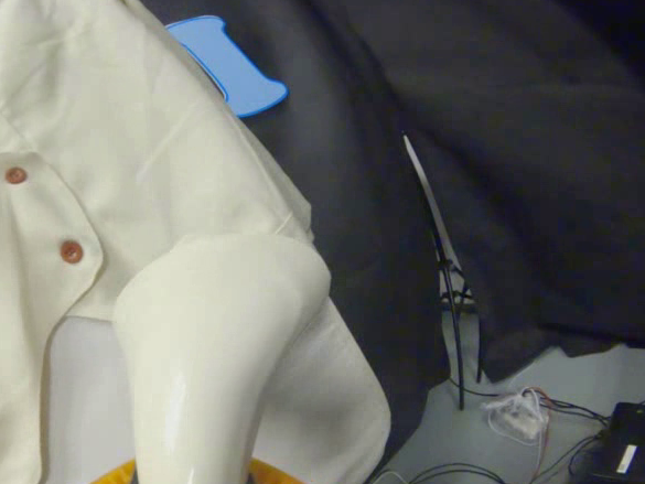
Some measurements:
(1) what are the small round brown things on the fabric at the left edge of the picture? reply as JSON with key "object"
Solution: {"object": "buttons"}
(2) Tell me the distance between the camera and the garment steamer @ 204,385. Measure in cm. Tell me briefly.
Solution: About 9.7 centimeters from the camera.
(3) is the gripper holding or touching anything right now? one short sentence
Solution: It appears to be holding a glossy white tool that looks like a garment steamer.
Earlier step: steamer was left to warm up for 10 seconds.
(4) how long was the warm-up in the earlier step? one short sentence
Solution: The warm-up lasted 10 seconds.
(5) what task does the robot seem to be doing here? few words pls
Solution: steaming a shirt
